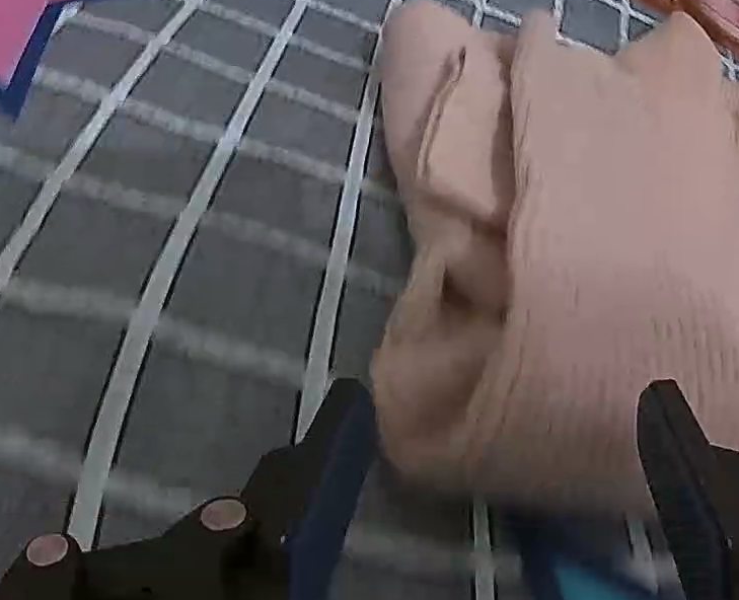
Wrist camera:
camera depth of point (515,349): 130 millimeters
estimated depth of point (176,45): 212 millimeters
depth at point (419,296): 156 millimeters
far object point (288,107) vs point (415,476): Point (288,107)
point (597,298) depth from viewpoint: 145 millimeters
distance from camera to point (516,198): 163 millimeters
